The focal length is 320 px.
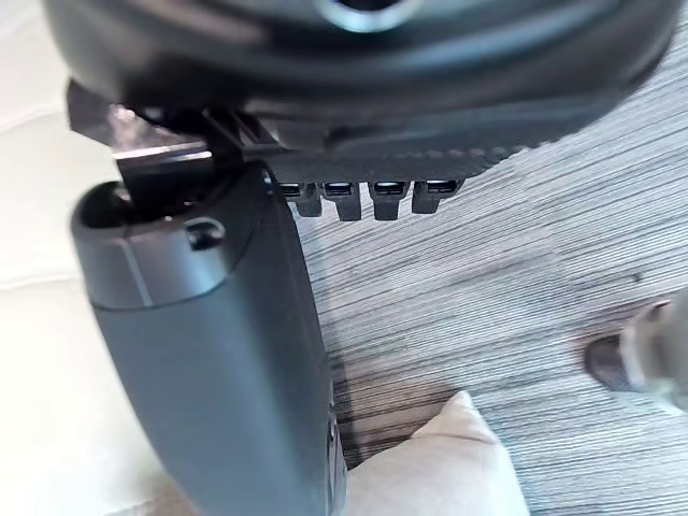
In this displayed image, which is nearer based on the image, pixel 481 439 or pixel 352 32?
pixel 352 32

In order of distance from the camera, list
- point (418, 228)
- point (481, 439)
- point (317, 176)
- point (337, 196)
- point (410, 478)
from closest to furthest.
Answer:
1. point (317, 176)
2. point (337, 196)
3. point (410, 478)
4. point (481, 439)
5. point (418, 228)

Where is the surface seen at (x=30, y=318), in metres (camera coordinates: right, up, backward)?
(-0.251, -0.044, -0.249)

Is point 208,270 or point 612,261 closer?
point 208,270

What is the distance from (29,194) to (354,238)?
1.408 feet

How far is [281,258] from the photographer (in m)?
0.061

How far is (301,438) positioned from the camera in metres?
0.063

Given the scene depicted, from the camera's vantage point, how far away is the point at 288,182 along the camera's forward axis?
0.090m

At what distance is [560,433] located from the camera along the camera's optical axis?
41.5cm

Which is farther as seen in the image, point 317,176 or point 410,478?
point 410,478

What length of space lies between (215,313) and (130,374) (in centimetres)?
1.5

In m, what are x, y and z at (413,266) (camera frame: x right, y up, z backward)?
(0.101, -0.006, -0.534)

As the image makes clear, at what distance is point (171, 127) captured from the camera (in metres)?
0.050

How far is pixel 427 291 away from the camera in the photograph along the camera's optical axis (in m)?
0.518

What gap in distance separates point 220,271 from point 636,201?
55.4 cm

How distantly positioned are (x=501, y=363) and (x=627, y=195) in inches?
11.11

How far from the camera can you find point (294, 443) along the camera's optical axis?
61 millimetres

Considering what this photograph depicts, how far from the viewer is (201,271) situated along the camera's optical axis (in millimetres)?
43

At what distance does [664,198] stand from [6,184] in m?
0.738

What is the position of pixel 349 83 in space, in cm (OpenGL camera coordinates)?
(0.0, 2.5, -4.6)

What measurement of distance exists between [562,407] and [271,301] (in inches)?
19.65

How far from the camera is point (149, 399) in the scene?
48 millimetres

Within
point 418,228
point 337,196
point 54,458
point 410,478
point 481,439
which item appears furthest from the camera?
point 418,228
